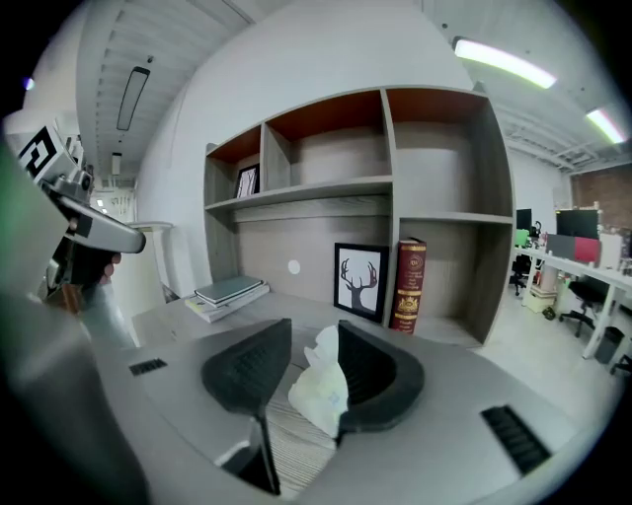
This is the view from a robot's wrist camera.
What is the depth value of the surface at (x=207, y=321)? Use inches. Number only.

13.6

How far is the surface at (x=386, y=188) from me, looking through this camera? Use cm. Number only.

29.3

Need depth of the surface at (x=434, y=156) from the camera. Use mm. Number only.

288

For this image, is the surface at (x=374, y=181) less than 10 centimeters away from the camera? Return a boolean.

False

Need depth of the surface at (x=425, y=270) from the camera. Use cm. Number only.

34.9

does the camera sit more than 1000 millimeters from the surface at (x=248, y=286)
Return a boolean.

False

